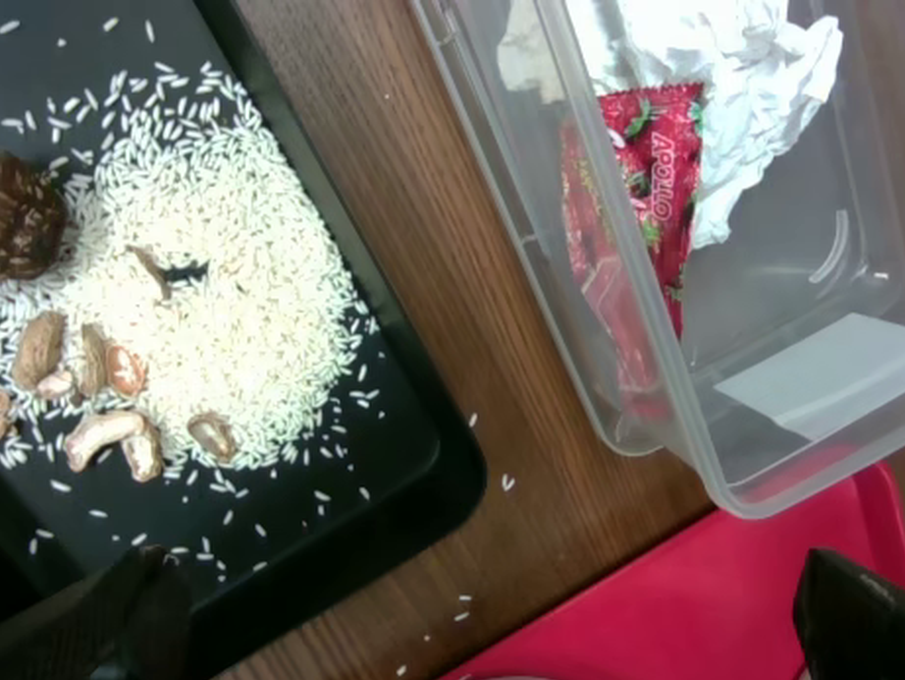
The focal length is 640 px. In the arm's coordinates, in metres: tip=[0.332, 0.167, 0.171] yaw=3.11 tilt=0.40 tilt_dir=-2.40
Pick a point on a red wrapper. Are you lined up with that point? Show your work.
Red wrapper: pixel (650, 114)
Going straight down, the gripper lands at: (365, 361)
Offset right in the picture ≈ 0.111 m
Offset up in the picture ≈ 0.101 m
Picture right, in the arm's axes = (cos(yaw), sin(yaw)) = (cos(3.11), sin(3.11)) = (-1.000, 0.032)
Picture up, in the arm's axes = (-sin(yaw), cos(yaw)) = (-0.032, -1.000)
Move = offset right · picture right + offset up · picture up = 0.111 · (-1.000, 0.032) + 0.101 · (-0.032, -1.000) = (-0.114, -0.097) m
Target = tip + move = (0.332, 0.167) + (-0.114, -0.097) = (0.218, 0.070) m
Length of the move = √((-0.114)² + (-0.097)²) = 0.150 m
Lined up (within 0.02 m)? 0.150 ≥ 0.02, so no
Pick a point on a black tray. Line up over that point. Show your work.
Black tray: pixel (330, 549)
Going straight down, the gripper lands at: (365, 361)
Offset right in the picture ≈ -0.016 m
Offset up in the picture ≈ -0.082 m
Picture right, in the arm's axes = (cos(yaw), sin(yaw)) = (cos(3.11), sin(3.11)) = (-1.000, 0.032)
Picture up, in the arm's axes = (-sin(yaw), cos(yaw)) = (-0.032, -1.000)
Move = offset right · picture right + offset up · picture up = -0.016 · (-1.000, 0.032) + (-0.082) · (-0.032, -1.000) = (0.019, 0.081) m
Target = tip + move = (0.332, 0.167) + (0.019, 0.081) = (0.351, 0.248) m
Length of the move = √(0.019² + 0.081²) = 0.083 m
Lined up already (within 0.02 m)? 0.083 ≥ 0.02, so no
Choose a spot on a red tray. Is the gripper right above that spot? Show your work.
Red tray: pixel (676, 635)
Going straight down, the gripper lands at: (365, 361)
Offset right in the picture ≈ 0.163 m
Offset up in the picture ≈ -0.160 m
Picture right, in the arm's axes = (cos(yaw), sin(yaw)) = (cos(3.11), sin(3.11)) = (-1.000, 0.032)
Picture up, in the arm's axes = (-sin(yaw), cos(yaw)) = (-0.032, -1.000)
Move = offset right · picture right + offset up · picture up = 0.163 · (-1.000, 0.032) + (-0.160) · (-0.032, -1.000) = (-0.158, 0.165) m
Target = tip + move = (0.332, 0.167) + (-0.158, 0.165) = (0.174, 0.332) m
Length of the move = √((-0.158)² + 0.165²) = 0.228 m
Lined up (within 0.02 m)? 0.228 ≥ 0.02, so no
